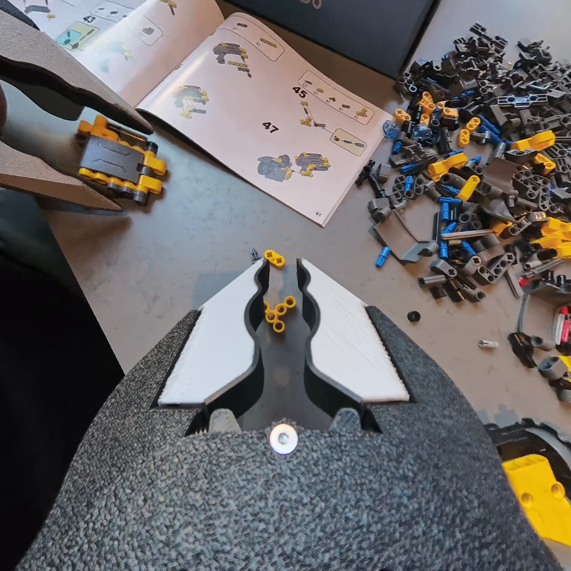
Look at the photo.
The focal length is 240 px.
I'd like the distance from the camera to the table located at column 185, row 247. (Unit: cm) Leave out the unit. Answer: 17.3
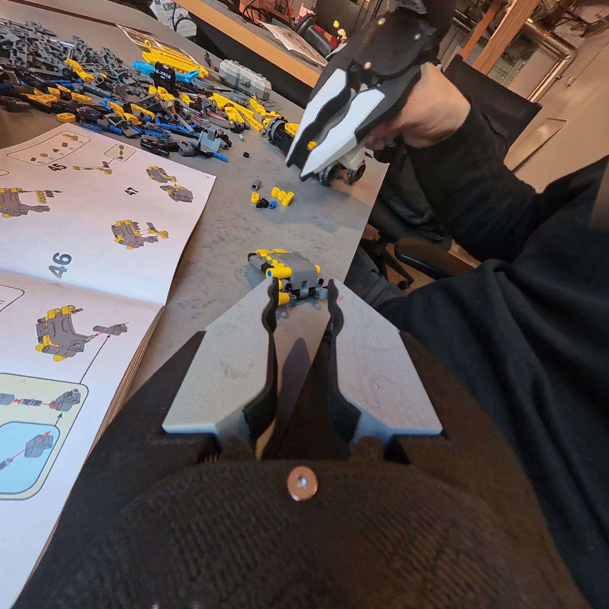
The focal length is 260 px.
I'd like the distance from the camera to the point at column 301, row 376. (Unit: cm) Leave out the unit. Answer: 15.5
